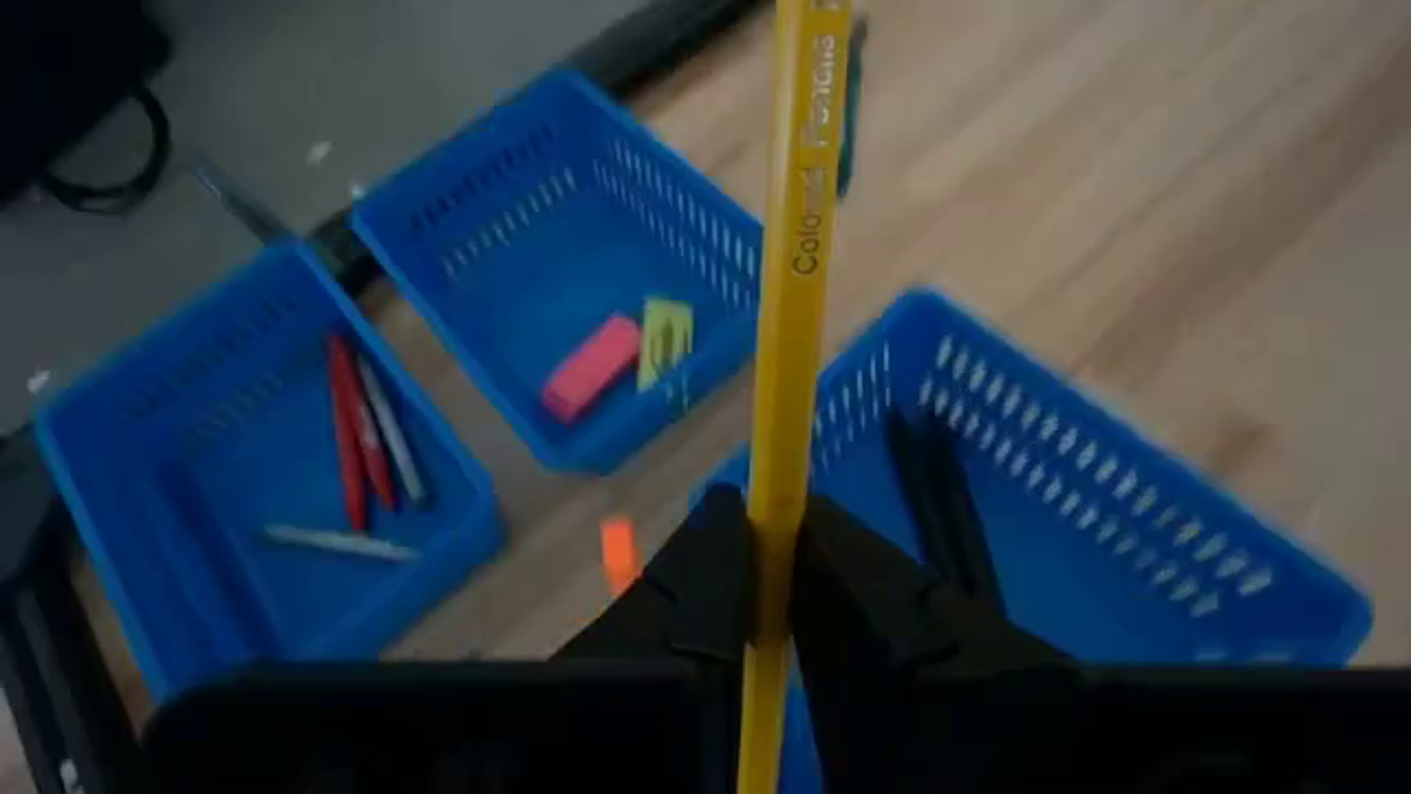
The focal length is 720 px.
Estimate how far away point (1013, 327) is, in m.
0.293
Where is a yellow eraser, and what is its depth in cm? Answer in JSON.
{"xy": [669, 318], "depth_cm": 29.8}
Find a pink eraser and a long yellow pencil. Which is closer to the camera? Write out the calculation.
Pink eraser: at (605, 356), depth ≈ 29.6 cm
Long yellow pencil: at (805, 256), depth ≈ 8.2 cm
Depths: 8.2 < 29.6
Closer to the camera: long yellow pencil
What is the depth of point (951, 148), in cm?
33.6
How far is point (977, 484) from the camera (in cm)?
26.3
